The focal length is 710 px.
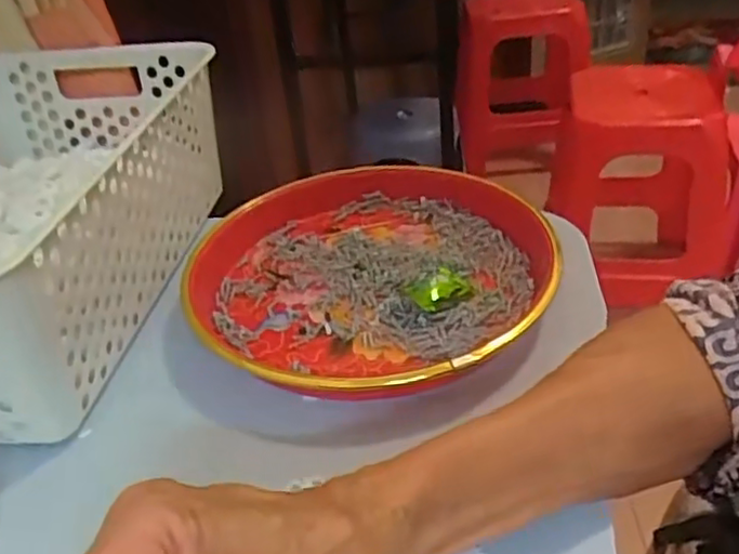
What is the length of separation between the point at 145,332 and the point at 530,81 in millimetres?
2199

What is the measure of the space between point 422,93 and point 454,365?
79.11 inches

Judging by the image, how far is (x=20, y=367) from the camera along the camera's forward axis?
32.7 centimetres

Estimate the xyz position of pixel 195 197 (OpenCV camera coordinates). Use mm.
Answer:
(-128, -59, 523)

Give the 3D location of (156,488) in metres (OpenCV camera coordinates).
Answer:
(-0.065, 0.064, 0.216)

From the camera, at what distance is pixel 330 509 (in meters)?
0.221

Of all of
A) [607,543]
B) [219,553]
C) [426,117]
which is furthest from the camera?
[426,117]

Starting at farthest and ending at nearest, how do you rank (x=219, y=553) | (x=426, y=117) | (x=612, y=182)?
1. (x=426, y=117)
2. (x=612, y=182)
3. (x=219, y=553)

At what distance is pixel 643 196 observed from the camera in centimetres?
176.3

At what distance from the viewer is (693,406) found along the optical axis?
29.0 centimetres

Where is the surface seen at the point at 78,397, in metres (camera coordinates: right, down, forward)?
(-0.148, 0.061, 0.362)

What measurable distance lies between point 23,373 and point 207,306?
12.1 centimetres

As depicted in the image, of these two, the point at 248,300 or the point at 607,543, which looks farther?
the point at 248,300

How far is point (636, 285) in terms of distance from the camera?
1.390m

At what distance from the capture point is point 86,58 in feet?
1.794

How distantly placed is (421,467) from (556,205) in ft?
5.323

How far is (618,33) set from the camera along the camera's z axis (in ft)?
8.344

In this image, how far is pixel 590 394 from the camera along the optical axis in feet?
0.929

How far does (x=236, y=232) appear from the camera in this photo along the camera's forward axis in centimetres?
47.8

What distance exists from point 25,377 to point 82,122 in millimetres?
308

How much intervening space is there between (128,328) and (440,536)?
0.241 metres

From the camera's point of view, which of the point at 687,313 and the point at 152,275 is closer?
the point at 687,313

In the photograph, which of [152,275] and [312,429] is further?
[152,275]
